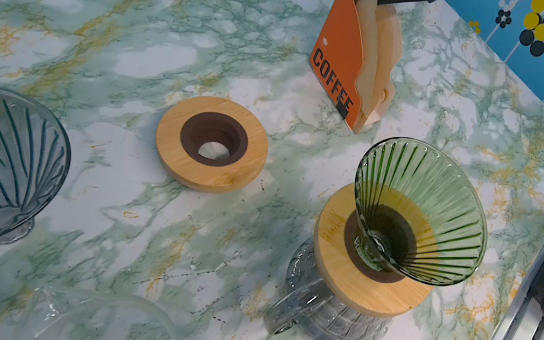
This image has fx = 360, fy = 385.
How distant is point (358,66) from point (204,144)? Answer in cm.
18.6 centimetres
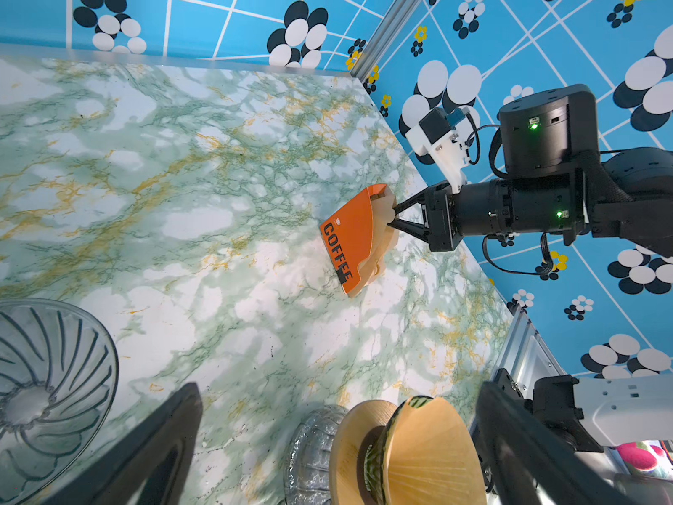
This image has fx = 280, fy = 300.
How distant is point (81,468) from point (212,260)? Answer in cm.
19.5 centimetres
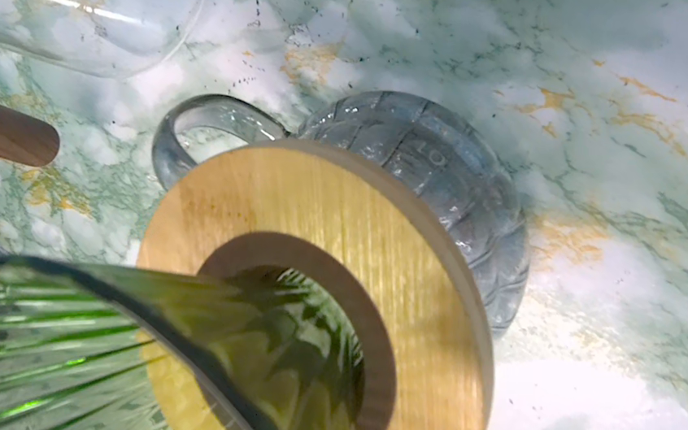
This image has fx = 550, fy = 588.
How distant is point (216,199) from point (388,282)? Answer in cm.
4.6 centimetres
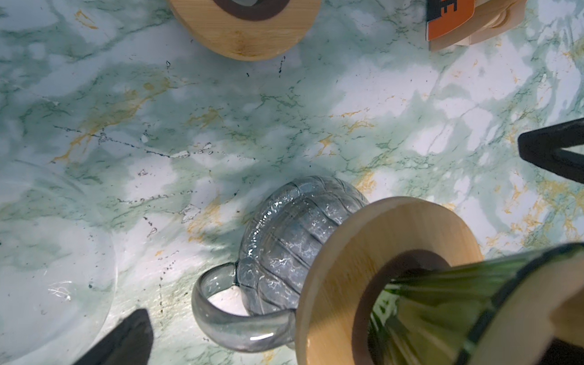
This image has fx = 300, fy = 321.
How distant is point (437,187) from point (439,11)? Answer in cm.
14.4 centimetres
